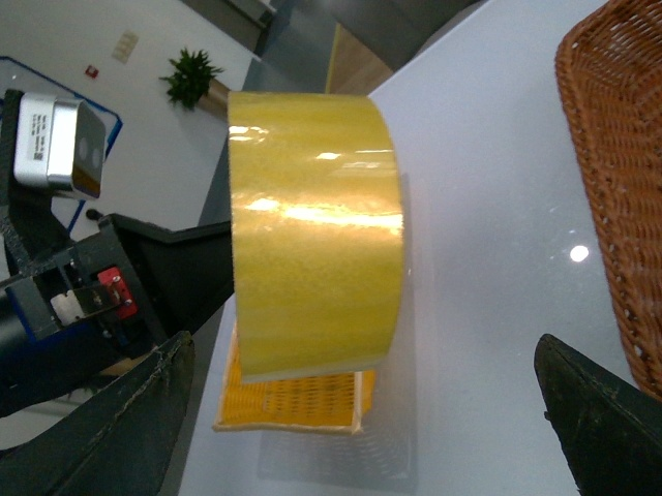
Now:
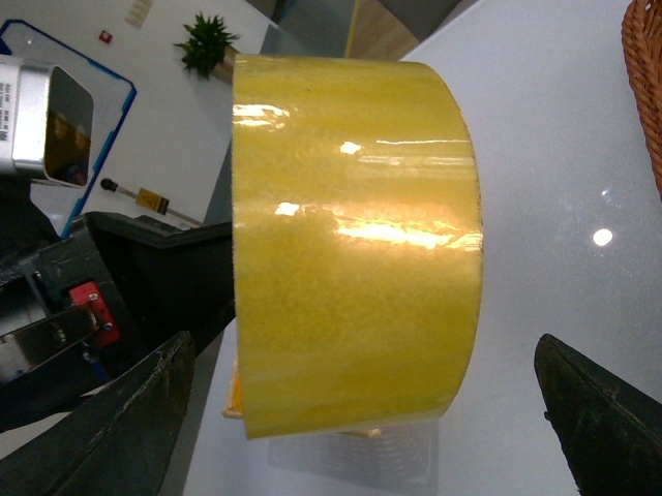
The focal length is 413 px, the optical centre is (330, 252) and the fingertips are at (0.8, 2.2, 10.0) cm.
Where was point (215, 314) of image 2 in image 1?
[213, 296]
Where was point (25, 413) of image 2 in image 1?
[52, 386]
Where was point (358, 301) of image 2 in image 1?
[322, 265]
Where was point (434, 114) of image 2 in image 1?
[370, 132]
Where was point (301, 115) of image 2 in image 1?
[277, 132]
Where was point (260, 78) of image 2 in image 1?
[247, 107]
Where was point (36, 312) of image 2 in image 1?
[69, 294]
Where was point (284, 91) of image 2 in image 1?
[265, 117]
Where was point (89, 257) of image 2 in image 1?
[113, 247]
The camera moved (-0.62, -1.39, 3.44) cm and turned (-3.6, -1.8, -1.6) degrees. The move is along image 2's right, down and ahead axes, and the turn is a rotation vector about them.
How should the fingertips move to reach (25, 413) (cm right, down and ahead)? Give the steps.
In image 1: (52, 386)
Lens distortion: small
Corrected for the turn = (52, 386) rotated by (3.6, 1.8, 1.6) degrees = (72, 348)
Shift in y = 348 - 413 = -65 px
Pixels from centre = 348 - 252 = 96 px
Depth = (focal length · move down - pixels from centre · move ahead) / shift = (413 · (-1.39) - 96 · 3.44) / (-65) = (-574.07 - 330.24) / (-65) = -904.31 / (-65) = 13.9 cm
Right of the camera ≈ -10.4 cm
Down from the camera ≈ 5.5 cm
Offset = (right, down, depth) - fingertips = (-10.4, 5.5, 13.9) - (0.8, 2.2, 10.0) = (-11.2, 3.3, 3.9) cm
Between the fingers? no
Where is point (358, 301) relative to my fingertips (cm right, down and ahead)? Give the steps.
In image 1: (322, 265)
Lens distortion: small
Corrected for the turn = (322, 265) rotated by (3.6, 1.8, 1.6) degrees = (335, 239)
Shift in y = 239 - 301 = -62 px
Pixels from centre = 239 - 252 = -13 px
Depth = (focal length · move down - pixels from centre · move ahead) / shift = (413 · (-1.39) - (-13) · 3.44) / (-62) = (-574.07 - (-44.72)) / (-62) = -529.35 / (-62) = 8.5 cm
Right of the camera = (x - centre x) · depth / focal length = (358 - 330) · 8.5 / 413 = 0.6 cm
Down from the camera = (y - centre y) · depth / focal length = (301 - 252) · 8.5 / 413 = 1.0 cm
Offset = (right, down, depth) - fingertips = (0.6, 1.0, 8.5) - (0.8, 2.2, 10.0) = (-0.2, -1.2, -1.5) cm
Between the fingers? no
